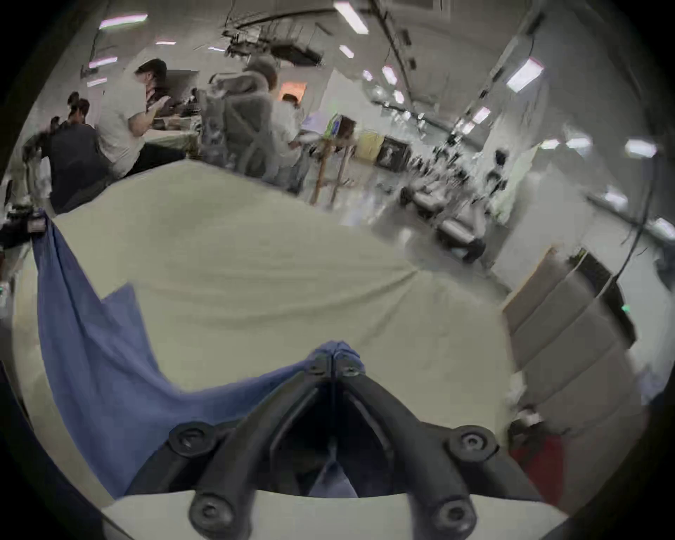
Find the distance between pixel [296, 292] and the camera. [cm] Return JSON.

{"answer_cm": 43.3}

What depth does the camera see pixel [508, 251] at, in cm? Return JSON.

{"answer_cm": 198.1}

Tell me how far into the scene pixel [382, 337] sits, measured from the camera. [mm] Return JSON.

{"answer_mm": 414}

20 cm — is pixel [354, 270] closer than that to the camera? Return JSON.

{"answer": false}

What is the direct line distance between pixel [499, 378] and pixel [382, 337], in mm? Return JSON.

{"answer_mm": 409}

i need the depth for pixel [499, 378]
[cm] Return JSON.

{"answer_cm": 39.8}

